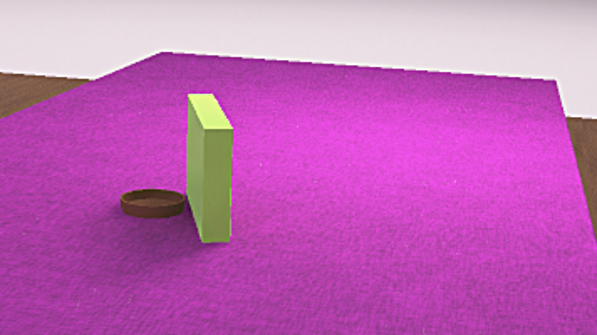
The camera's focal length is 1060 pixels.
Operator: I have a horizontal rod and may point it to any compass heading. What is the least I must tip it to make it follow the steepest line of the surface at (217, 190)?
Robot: 90 deg
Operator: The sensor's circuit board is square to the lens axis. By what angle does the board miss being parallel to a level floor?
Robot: 76 deg
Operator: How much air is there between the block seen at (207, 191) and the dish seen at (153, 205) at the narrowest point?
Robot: 0.7 centimetres
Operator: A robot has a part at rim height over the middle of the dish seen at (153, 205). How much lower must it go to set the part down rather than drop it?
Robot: 1.0 centimetres
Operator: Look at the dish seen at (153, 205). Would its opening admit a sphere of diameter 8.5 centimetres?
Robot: no
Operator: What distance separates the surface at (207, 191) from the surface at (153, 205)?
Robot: 12.4 centimetres
